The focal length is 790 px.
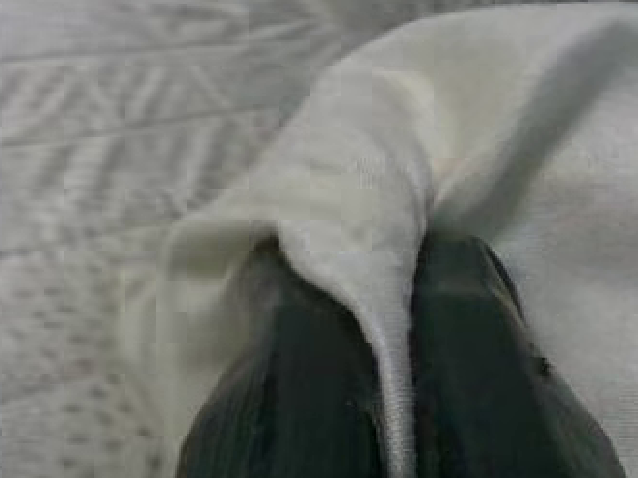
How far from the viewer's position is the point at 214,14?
735 millimetres

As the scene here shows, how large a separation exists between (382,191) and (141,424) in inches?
15.15

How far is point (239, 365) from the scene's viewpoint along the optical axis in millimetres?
67

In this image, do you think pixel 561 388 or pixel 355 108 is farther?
pixel 355 108

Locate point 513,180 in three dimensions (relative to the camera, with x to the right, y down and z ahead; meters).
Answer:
(0.025, -0.008, 0.099)

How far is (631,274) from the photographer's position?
0.10m

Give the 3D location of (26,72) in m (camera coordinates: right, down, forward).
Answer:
(-0.231, -0.131, 0.604)

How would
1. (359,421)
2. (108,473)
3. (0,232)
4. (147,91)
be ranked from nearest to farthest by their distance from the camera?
(359,421) < (108,473) < (0,232) < (147,91)

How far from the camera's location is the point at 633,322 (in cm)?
9.3

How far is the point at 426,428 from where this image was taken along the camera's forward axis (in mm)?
63

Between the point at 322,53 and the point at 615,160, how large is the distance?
0.67 m

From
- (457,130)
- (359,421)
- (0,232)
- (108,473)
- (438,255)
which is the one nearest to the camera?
(359,421)

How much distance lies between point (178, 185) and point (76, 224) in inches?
3.30

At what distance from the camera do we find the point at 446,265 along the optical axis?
79mm

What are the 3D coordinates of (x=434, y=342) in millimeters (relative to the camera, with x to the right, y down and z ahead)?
(10, 9, 67)

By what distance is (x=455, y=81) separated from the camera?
10.9 cm

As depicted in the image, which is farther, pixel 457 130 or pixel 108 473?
pixel 108 473

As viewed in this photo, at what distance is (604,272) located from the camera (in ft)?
0.32

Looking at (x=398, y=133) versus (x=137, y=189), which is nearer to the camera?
(x=398, y=133)

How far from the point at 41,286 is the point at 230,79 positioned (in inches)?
10.76

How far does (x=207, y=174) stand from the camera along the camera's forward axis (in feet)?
1.93
